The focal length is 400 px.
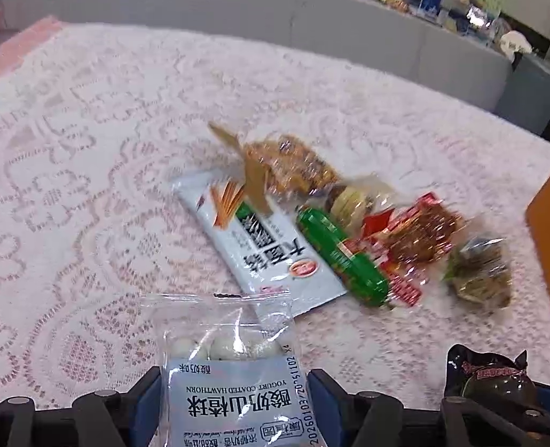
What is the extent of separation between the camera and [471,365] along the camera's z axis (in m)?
0.20

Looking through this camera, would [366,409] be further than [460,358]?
No

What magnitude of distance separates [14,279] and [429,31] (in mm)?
1723

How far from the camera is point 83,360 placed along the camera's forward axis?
0.19 meters

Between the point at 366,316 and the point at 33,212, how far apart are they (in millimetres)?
250

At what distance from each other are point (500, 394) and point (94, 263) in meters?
0.25

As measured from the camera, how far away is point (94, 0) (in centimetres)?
146.1

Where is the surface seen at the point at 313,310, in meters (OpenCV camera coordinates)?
(0.025, 0.055, 0.248)

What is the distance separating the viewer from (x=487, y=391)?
0.17 metres

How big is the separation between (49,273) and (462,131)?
502 millimetres

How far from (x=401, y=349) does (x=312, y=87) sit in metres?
0.34

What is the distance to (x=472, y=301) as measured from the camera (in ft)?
0.93

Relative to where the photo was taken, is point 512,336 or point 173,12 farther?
point 173,12

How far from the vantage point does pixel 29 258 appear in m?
0.23

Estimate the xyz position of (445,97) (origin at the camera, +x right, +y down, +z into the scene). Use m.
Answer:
(0.265, -0.202, 0.560)

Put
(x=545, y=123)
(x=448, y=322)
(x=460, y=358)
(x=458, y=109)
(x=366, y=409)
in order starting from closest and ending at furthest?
(x=366, y=409)
(x=460, y=358)
(x=448, y=322)
(x=458, y=109)
(x=545, y=123)

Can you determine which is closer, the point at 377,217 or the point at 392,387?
the point at 392,387

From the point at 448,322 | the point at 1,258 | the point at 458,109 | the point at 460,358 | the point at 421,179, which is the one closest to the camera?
the point at 460,358

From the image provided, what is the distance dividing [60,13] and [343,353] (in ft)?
6.41

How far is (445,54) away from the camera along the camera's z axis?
1521 millimetres

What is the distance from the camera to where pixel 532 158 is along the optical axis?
0.50m

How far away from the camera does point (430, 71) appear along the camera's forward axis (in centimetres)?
159.3

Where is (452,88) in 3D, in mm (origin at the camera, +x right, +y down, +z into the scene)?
(808, -636, 1623)
